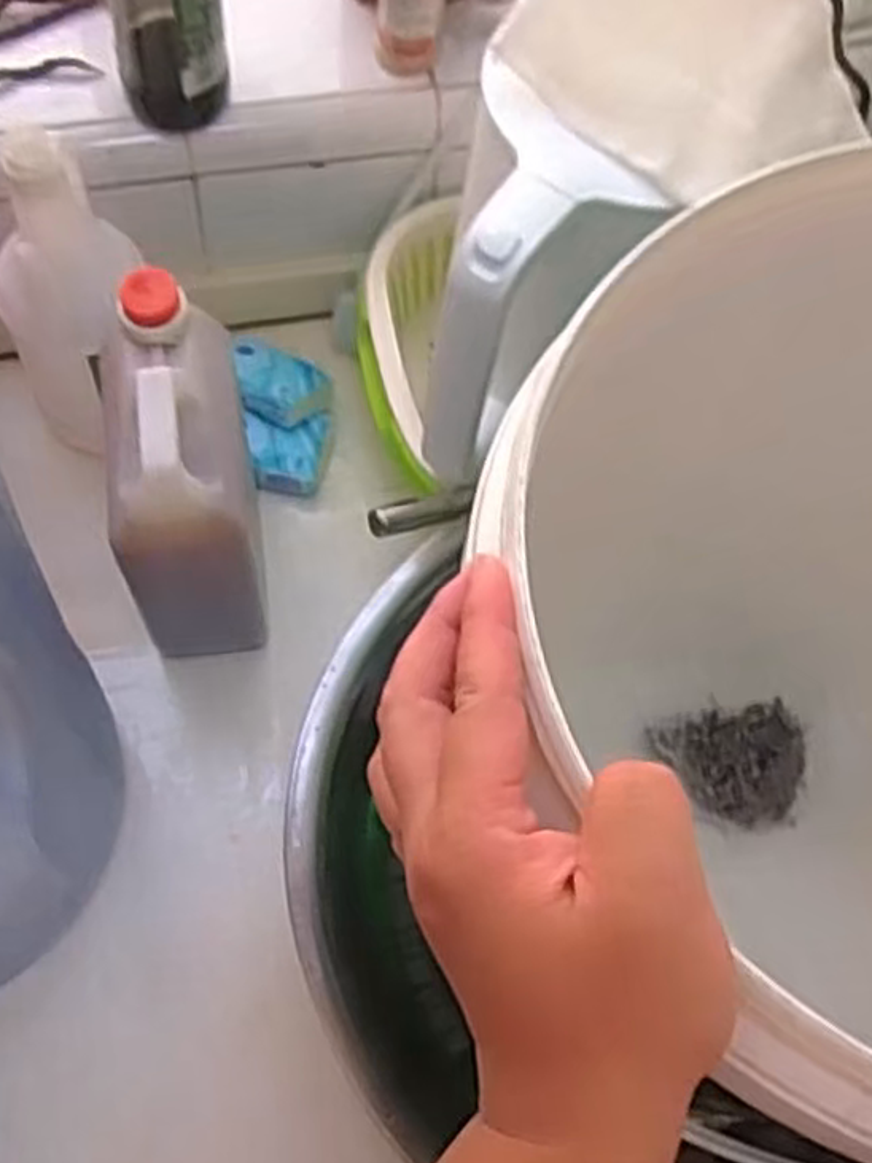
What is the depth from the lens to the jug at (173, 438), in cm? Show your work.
Edges: (158, 268), (195, 656)
True size parallel to the image plane: about 21.5 cm
Size in the image = sqrt((195 - 158)^2 + (656 - 268)^2) = 390 px
Focal length: about 1090 px
Depth = focal length * true size / size in the image = 1090 * 21.5 / 390 = 60.1 cm
